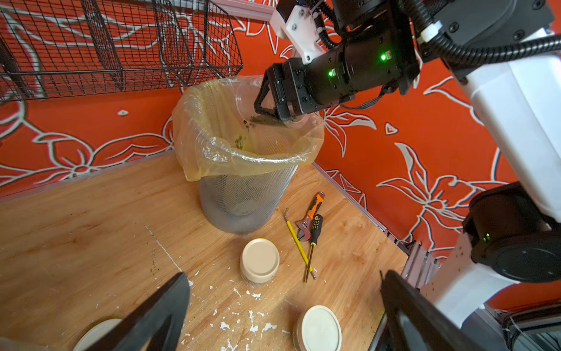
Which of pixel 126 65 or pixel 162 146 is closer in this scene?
pixel 126 65

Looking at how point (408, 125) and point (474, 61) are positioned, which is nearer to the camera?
point (474, 61)

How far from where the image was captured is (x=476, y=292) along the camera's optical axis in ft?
1.077

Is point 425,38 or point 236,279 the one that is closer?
point 425,38

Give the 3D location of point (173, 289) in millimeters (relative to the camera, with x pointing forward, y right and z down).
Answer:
(84, -47, 48)

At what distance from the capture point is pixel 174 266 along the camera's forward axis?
0.427m

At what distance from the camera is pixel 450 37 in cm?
18.0

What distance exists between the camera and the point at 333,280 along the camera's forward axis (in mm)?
515

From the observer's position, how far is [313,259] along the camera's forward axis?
1.757 ft

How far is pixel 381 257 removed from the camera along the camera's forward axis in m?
0.609

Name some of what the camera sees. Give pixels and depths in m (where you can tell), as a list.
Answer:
- clear open jar [252, 97]
- lined grey bin [243, 201]: 0.427 m

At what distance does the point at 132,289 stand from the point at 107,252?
3.77 inches

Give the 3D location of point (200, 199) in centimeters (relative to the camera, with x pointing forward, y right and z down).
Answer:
(50.9, -21.6, 7.2)

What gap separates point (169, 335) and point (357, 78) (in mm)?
264

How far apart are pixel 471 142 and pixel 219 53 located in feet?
2.345

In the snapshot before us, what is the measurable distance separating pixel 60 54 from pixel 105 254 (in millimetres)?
357

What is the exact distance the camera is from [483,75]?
7.08 inches

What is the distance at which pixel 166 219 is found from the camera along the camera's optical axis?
0.488m
